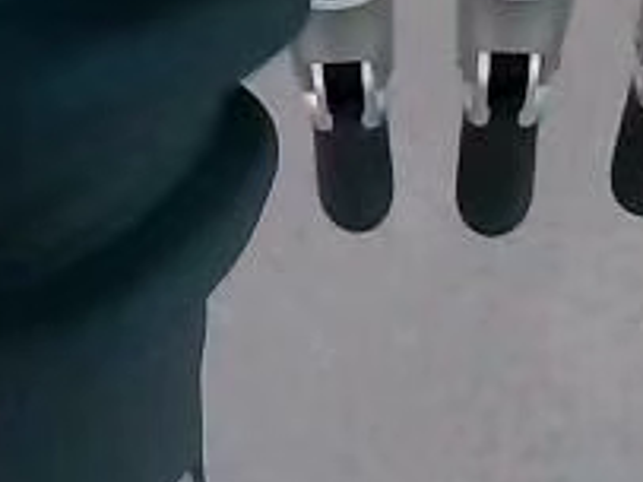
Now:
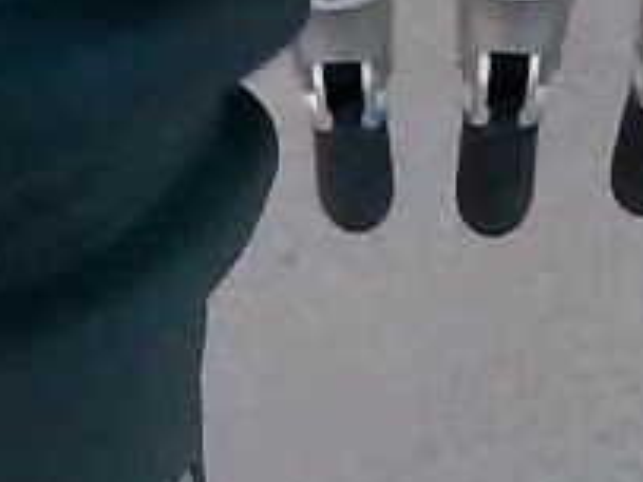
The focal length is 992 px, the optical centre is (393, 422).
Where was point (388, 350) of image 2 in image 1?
[309, 357]
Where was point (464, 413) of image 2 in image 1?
[388, 426]
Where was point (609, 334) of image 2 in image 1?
[539, 347]
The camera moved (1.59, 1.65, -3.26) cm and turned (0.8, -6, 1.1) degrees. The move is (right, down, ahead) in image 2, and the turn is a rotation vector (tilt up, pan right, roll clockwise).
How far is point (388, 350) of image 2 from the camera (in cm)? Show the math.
In image 1: (309, 357)
Lens distortion: small
Without the rotation = (309, 357) rotated by (-0.8, 6, -1.1) degrees = (412, 372)
Shift in x = 412 - 388 = 24 px
Pixels from centre = 412 - 393 = 19 px
Depth = (focal length · move right - pixels from centre · move ahead) / shift = (992 · 1.59 - 19 · (-3.26)) / 24 = (1577.28 - (-61.94)) / 24 = 1639.22 / 24 = 68.3 cm
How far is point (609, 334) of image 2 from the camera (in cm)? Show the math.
In image 1: (539, 347)
Lens distortion: small
Without the rotation = (539, 347) rotated by (-0.8, 6, -1.1) degrees = (646, 356)
Shift in x = 646 - 609 = 37 px
Pixels from centre = 646 - 393 = 253 px
Depth = (focal length · move right - pixels from centre · move ahead) / shift = (992 · 1.59 - 253 · (-3.26)) / 37 = (1577.28 - (-824.78)) / 37 = 2402.06 / 37 = 64.9 cm
